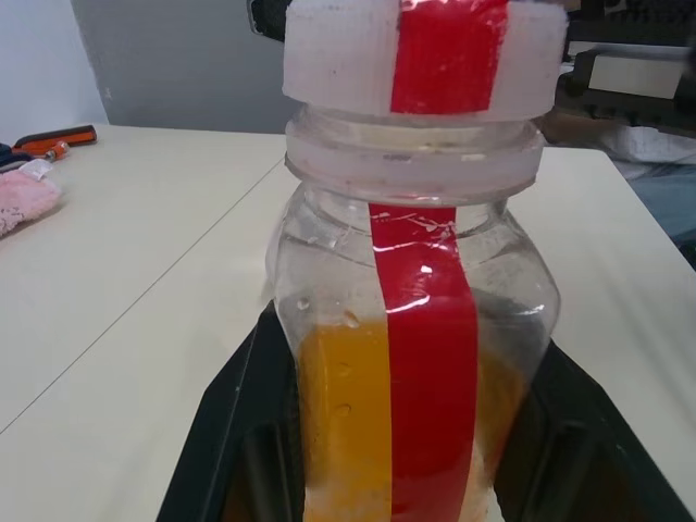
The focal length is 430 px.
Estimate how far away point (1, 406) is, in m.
0.227
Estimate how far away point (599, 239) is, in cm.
37.1
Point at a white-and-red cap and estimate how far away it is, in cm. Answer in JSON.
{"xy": [480, 59], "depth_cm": 5.6}
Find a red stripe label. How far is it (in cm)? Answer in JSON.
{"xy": [429, 299], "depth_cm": 5.7}
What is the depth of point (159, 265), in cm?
33.8
